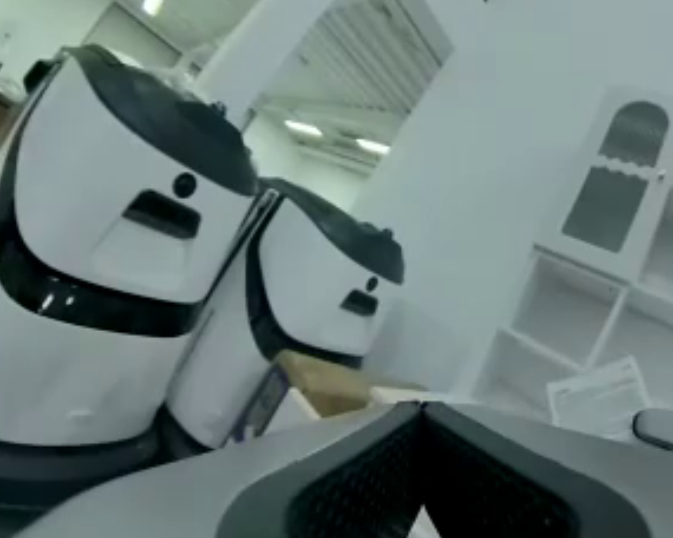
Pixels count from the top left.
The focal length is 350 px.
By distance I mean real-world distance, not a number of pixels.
The direct distance between the spot at 395,31 and the spot at 598,3 works out to 1.53 m.
The direct distance between the spot at 211,281 and the spot at 157,41 works out to 6.30 m.
The direct distance between the spot at 239,350 and the spot at 260,230 works out to 0.36 m.
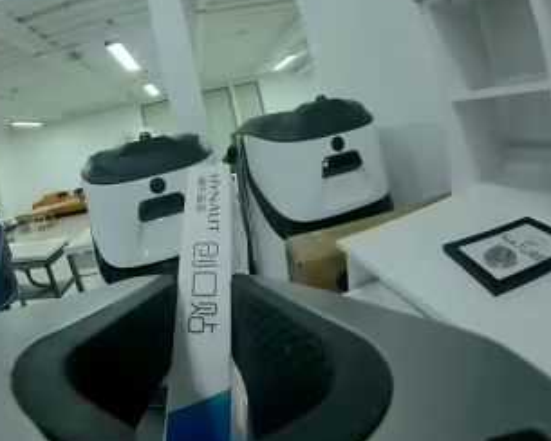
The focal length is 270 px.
The direct distance between the spot at 268,179 and the spot at 273,76 works out to 5.55 m.
The direct distance between the spot at 351,185 and the spot at 172,253 works out to 0.67 m.
The direct distance between the spot at 244,196 and the spot at 425,17 works out to 0.93 m.
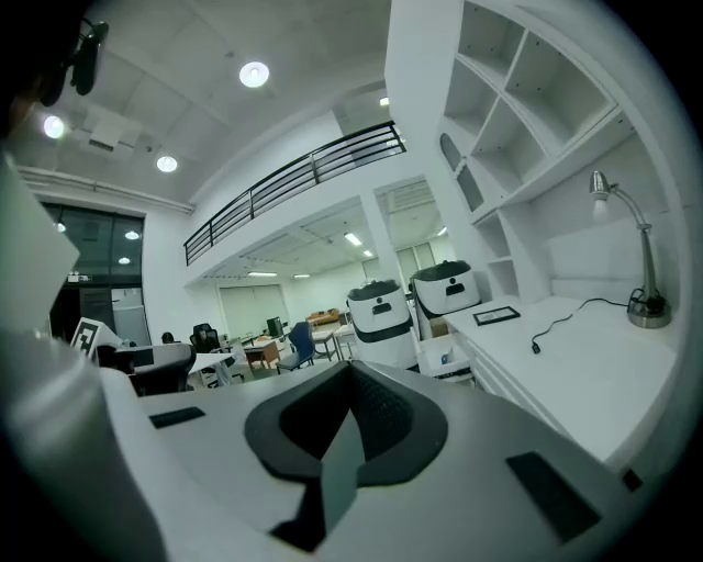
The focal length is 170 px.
The direct distance between the spot at 215,184 and the spot at 415,260 works out to 6.90 m.
The direct distance between the spot at 317,265 and the spot at 364,145 works out to 4.37 m.
The direct distance between the spot at 293,227 and the spot at 486,287 works out to 2.96 m.
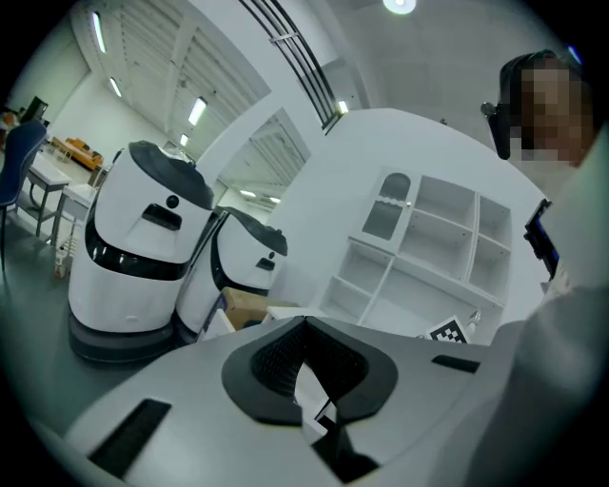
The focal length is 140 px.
The direct distance between the spot at 196,145 and the spot at 334,224 works out to 5.36 m.
The direct distance between the spot at 236,197 and the spot at 345,149 works out to 5.50 m.
The direct distance between the spot at 271,169 and the spot at 275,294 works out to 3.01 m.
